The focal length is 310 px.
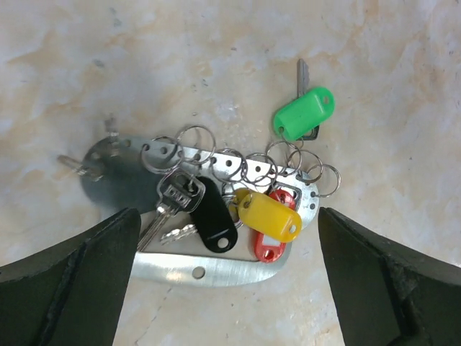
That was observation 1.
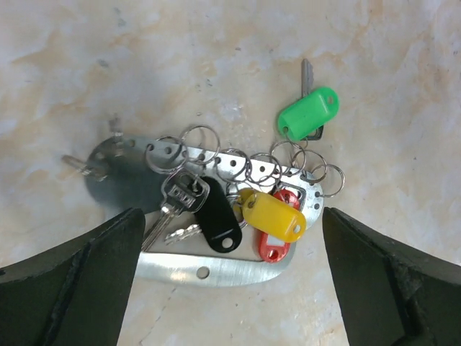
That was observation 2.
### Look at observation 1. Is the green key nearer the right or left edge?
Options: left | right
right

